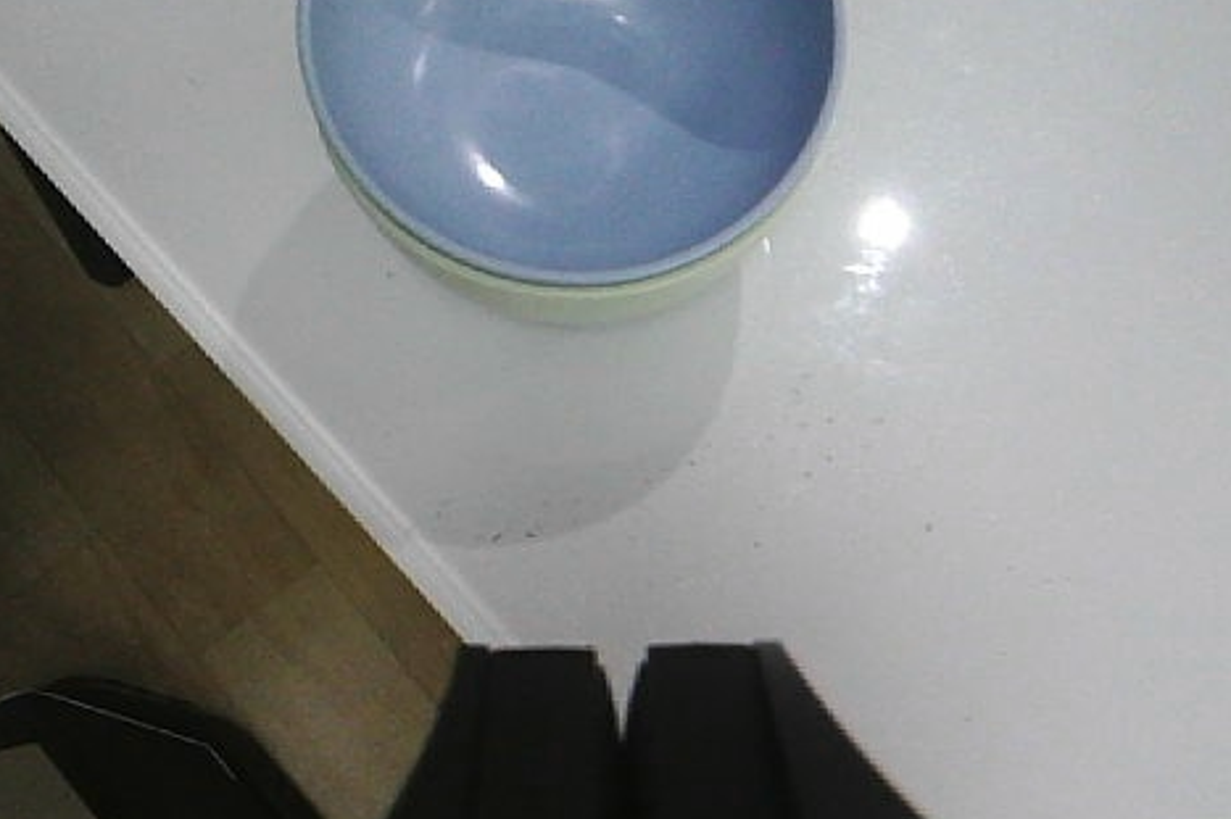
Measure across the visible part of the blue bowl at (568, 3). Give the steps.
Physical size ≈ 13.3 cm
Edge pixels: (301, 40), (836, 40)
Size in pixels = 836 - 301 = 535 px
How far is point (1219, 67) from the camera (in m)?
0.417
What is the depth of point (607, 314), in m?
0.335
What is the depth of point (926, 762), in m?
0.329
